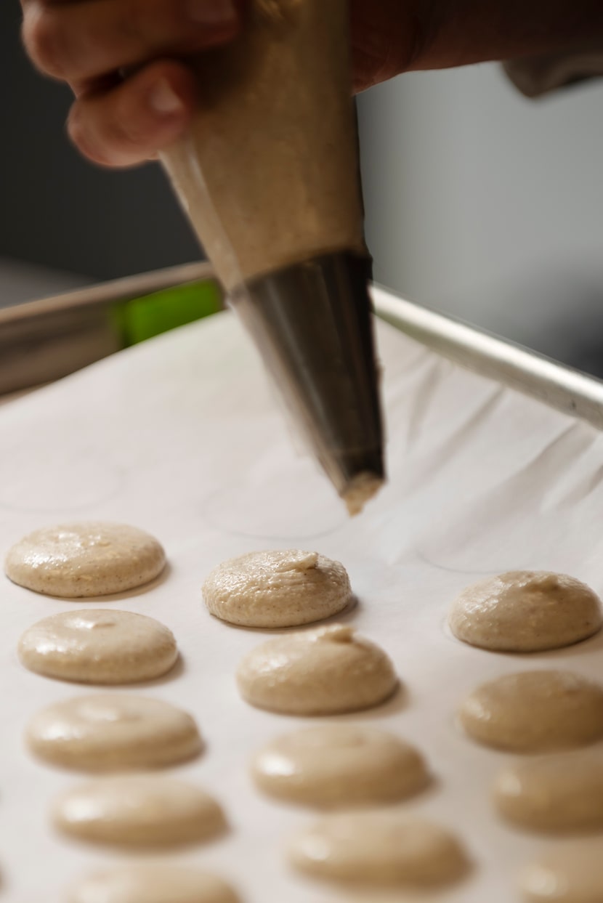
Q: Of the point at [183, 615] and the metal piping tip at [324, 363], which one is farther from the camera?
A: The point at [183, 615]
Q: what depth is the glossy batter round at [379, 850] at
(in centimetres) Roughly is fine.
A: 31 centimetres
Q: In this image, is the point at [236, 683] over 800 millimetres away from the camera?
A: No
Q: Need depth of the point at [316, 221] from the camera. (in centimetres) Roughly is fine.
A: 32 centimetres
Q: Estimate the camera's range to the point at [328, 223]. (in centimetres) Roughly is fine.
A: 32 centimetres
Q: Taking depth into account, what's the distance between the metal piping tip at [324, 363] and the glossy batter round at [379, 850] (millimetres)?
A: 99 millimetres
